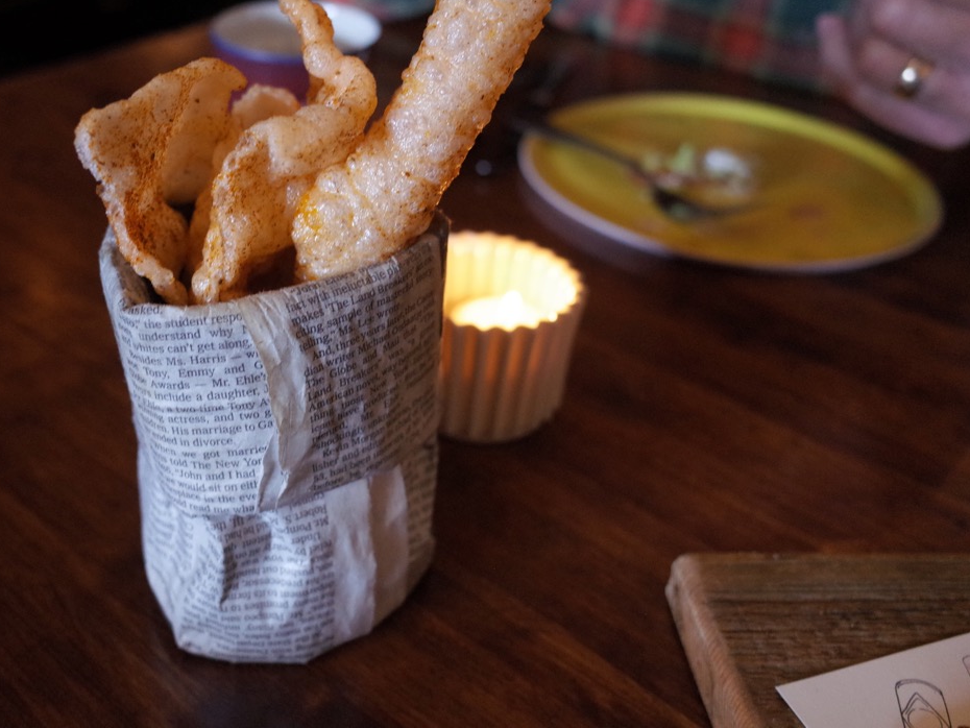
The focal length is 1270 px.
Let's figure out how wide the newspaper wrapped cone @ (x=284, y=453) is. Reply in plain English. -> Around 0.097 meters, I'd say.
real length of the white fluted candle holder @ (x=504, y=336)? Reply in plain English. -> Probably 0.066 meters.
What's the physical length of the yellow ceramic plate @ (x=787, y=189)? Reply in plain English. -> My estimate is 0.189 meters.
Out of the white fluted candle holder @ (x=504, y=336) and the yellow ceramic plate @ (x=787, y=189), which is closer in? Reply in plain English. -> It's the white fluted candle holder.
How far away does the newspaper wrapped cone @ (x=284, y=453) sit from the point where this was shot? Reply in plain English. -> 0.313 meters, roughly.
